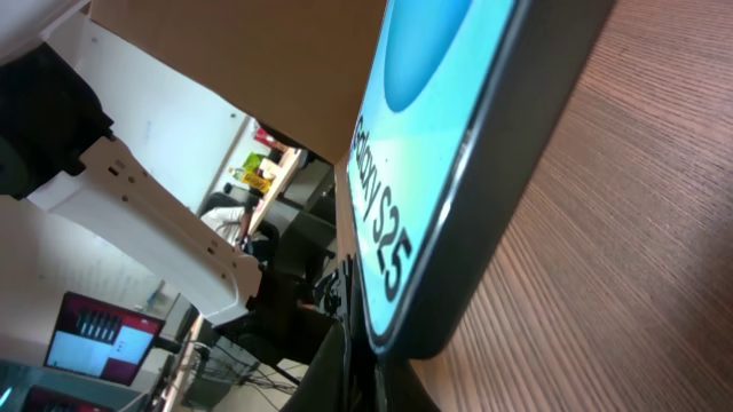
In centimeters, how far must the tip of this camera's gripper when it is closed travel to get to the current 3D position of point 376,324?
4.9

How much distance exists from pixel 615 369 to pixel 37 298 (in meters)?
3.96

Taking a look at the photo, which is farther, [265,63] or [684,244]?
[265,63]

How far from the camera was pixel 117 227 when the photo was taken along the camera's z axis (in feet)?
0.99

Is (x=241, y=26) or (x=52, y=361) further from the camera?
(x=52, y=361)

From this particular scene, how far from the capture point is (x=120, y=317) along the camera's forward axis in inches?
55.34

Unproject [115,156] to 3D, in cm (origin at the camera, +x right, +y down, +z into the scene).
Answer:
(-20.0, -3.9, 29.7)

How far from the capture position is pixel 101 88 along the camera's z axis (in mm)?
2371

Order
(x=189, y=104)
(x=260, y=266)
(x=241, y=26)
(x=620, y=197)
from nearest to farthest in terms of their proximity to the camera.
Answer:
(x=620, y=197), (x=260, y=266), (x=241, y=26), (x=189, y=104)

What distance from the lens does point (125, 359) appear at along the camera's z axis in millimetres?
1528

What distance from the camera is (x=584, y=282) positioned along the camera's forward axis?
249 mm

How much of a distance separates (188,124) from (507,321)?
270.2 centimetres

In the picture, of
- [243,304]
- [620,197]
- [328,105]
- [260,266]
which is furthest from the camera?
[328,105]

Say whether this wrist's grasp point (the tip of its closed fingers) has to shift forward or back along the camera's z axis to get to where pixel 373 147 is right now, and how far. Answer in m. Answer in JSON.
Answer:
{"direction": "back", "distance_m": 0.023}

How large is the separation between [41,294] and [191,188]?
1581 mm

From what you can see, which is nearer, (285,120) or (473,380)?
(473,380)

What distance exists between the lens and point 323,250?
2836 millimetres

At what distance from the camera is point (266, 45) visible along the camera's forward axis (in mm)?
733

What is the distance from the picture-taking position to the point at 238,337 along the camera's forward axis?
0.38 metres

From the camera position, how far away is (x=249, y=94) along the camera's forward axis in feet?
2.57

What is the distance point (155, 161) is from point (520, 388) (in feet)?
9.46

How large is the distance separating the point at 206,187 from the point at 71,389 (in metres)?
1.48

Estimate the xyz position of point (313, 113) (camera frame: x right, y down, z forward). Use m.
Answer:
(-0.111, -0.204, 0.832)

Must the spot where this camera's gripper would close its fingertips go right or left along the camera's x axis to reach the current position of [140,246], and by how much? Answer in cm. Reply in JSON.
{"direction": "left", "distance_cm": 19.0}

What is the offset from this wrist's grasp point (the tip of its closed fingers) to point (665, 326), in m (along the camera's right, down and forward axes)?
(0.164, 0.031, 0.105)

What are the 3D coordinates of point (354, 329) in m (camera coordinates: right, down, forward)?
(-0.002, 0.028, 0.085)

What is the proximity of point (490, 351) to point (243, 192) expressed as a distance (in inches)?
95.74
